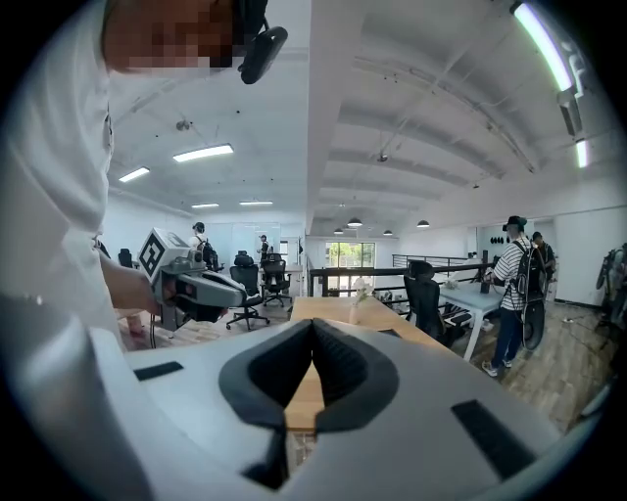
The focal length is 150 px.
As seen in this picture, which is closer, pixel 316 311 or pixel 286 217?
pixel 316 311

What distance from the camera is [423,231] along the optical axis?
5638 millimetres

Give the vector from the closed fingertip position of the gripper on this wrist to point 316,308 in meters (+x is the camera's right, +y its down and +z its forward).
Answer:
(0.041, 0.430, 1.022)

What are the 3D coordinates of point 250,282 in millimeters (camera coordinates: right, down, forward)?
(-1054, 578, 2366)

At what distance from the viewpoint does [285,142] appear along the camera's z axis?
2.873 metres

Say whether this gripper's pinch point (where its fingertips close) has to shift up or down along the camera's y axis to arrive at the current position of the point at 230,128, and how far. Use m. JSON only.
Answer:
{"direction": "up", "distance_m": 2.454}

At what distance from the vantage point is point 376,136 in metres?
2.568

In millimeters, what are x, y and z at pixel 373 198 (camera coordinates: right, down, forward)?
(2380, -1954, 5363)

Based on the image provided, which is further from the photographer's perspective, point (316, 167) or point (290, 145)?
point (290, 145)

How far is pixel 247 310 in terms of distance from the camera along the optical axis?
2069 millimetres

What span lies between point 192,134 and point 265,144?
5.385 ft

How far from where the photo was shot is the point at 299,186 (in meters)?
5.079

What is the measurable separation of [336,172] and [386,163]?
58.19 inches

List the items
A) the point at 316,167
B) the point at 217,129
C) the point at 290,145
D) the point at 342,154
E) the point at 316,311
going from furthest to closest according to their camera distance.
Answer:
the point at 342,154
the point at 290,145
the point at 217,129
the point at 316,167
the point at 316,311

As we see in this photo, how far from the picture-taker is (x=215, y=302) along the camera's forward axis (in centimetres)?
18.9

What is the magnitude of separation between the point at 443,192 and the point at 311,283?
6.547 metres

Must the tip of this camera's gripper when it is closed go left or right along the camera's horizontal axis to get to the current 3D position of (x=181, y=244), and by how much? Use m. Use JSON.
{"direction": "left", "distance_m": 0.241}

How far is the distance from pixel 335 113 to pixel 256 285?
252.0 cm

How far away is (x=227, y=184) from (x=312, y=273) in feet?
16.454

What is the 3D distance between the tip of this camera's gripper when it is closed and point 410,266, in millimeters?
1393

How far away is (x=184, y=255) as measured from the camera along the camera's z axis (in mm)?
215

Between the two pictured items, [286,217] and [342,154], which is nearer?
[342,154]

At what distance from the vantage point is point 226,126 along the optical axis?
7.152 feet

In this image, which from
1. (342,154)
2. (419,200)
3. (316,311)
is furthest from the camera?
(419,200)

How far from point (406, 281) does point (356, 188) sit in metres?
4.149

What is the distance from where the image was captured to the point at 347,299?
134.9cm

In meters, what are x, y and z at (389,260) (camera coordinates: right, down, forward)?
(3.327, 0.545, 5.980)
